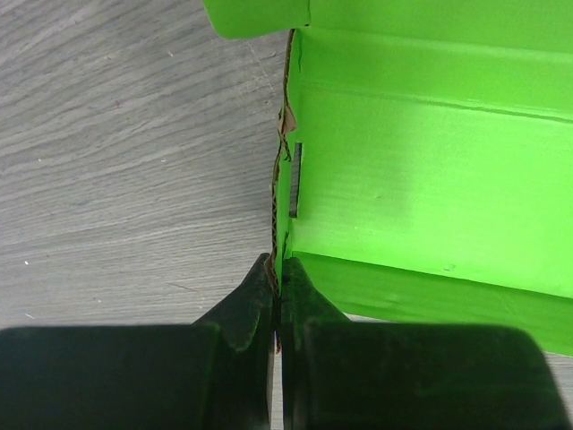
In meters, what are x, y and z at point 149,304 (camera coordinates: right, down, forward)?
(-0.079, 0.052, 0.223)

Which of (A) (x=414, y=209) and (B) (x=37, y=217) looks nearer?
(A) (x=414, y=209)

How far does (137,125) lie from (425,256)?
0.121 m

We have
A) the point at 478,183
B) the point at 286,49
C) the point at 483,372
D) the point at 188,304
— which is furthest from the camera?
the point at 188,304

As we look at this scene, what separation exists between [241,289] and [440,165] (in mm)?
76

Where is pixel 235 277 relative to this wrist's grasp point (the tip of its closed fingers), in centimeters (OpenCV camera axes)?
(-2.1, 1.2, 4.1)

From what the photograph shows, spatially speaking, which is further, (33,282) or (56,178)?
(33,282)

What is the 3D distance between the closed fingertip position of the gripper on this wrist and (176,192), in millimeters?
51

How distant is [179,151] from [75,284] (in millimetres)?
132

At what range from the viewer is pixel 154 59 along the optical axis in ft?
0.401

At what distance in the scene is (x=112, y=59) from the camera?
12.5cm

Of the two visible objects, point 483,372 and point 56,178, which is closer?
point 483,372

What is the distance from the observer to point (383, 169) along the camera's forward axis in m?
0.132

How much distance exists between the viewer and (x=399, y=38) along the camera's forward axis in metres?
0.103

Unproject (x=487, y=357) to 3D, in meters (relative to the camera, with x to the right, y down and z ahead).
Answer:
(0.017, 0.012, 0.032)

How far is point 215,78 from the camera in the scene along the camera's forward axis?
0.403 ft

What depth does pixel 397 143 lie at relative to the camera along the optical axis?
12.5 cm

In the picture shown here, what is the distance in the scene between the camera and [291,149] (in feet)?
0.432

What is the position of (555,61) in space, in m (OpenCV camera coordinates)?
(0.070, -0.040, 0.100)

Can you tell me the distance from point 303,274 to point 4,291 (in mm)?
231

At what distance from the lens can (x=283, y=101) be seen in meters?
0.116

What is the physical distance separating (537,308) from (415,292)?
0.048m

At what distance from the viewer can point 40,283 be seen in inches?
9.10

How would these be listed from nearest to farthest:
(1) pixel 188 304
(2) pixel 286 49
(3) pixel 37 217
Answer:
(2) pixel 286 49 → (3) pixel 37 217 → (1) pixel 188 304

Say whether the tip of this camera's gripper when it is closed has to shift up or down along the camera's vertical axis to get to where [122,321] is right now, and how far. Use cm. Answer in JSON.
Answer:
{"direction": "down", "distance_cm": 4.8}

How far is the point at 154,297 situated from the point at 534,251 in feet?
0.607

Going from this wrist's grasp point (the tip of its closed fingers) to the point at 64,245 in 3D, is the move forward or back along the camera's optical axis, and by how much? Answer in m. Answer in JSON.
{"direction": "forward", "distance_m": 0.050}
